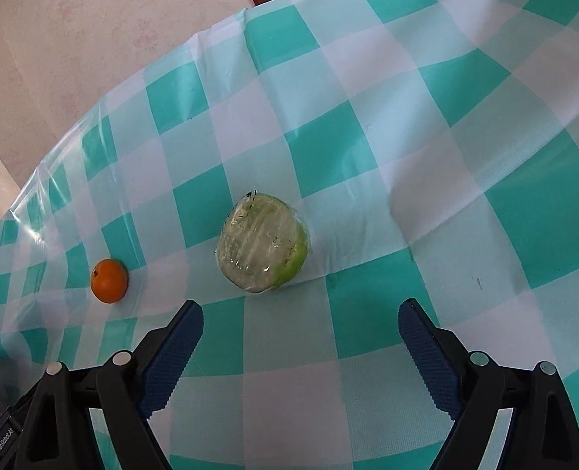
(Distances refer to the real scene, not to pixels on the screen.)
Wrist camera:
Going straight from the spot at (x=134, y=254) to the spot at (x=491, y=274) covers 29.7cm.
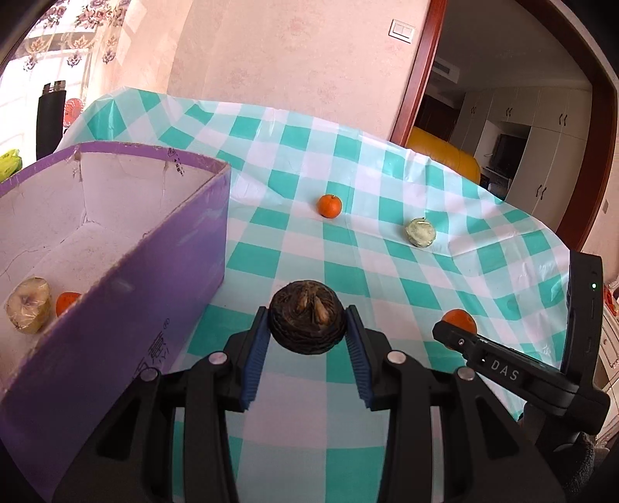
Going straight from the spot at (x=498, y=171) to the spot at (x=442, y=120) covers 197.3cm.
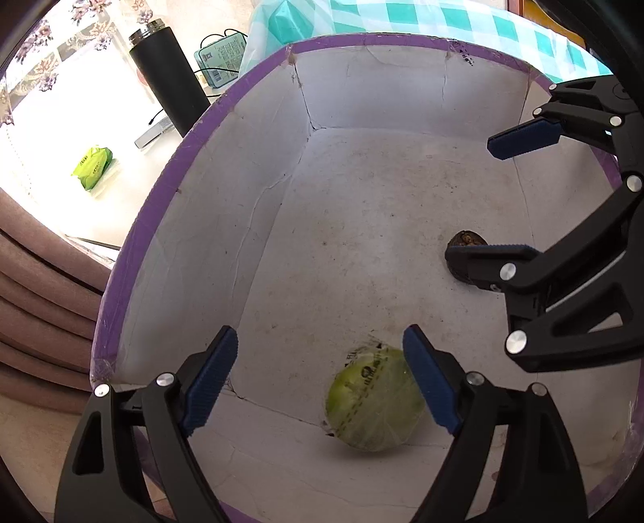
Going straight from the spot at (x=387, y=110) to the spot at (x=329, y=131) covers 7.3cm.
